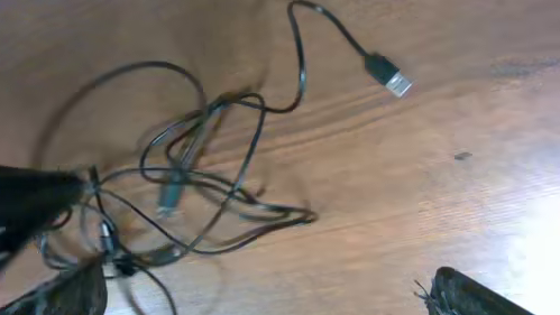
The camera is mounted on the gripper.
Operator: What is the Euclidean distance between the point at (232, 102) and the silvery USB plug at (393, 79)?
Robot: Best guess: 12.7 cm.
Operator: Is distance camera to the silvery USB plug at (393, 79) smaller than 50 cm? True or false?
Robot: True
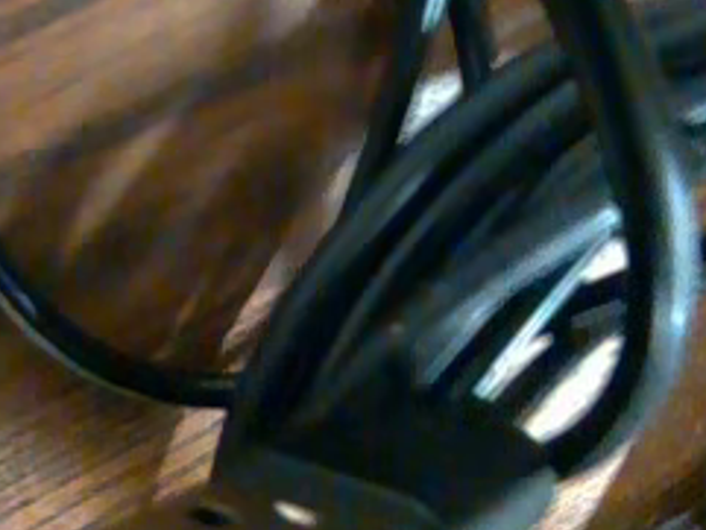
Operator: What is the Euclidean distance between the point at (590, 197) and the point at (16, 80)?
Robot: Best guess: 5.3 cm.
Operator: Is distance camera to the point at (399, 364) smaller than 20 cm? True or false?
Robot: True
